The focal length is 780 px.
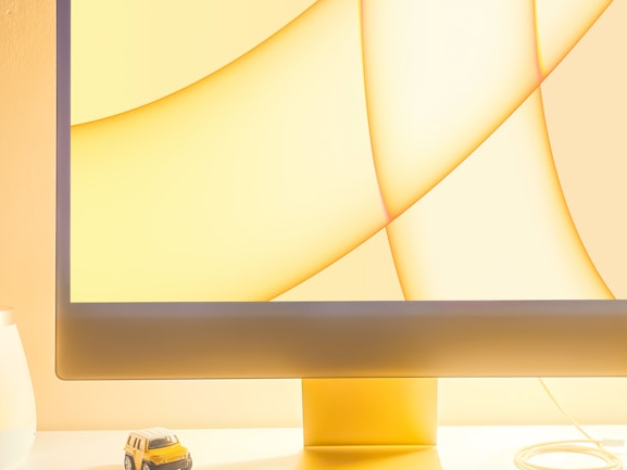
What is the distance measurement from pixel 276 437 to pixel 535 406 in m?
0.36

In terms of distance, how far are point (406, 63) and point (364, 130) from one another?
0.27 feet

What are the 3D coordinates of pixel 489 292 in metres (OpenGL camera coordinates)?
(0.18, -0.06, -0.78)

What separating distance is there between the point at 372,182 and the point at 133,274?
262mm

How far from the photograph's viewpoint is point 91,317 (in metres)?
0.81

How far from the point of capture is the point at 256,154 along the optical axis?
2.66 feet

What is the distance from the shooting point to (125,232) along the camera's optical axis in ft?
2.68

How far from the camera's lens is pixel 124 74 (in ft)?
2.71

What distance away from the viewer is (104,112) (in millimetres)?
825

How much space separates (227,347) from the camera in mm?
800

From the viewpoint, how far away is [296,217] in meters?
0.80

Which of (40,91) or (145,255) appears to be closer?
(145,255)

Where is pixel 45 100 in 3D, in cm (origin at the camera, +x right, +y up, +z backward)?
(-36, 18, -111)

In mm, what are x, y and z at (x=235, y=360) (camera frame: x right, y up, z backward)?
(-80, -130, -801)

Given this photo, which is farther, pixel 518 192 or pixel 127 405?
pixel 127 405

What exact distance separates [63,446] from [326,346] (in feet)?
1.36

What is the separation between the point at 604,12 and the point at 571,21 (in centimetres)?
4

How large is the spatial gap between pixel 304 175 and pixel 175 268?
0.54ft

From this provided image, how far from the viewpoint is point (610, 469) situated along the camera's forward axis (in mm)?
803

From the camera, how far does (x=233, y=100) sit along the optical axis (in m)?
0.81

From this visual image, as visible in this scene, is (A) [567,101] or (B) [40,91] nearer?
(A) [567,101]
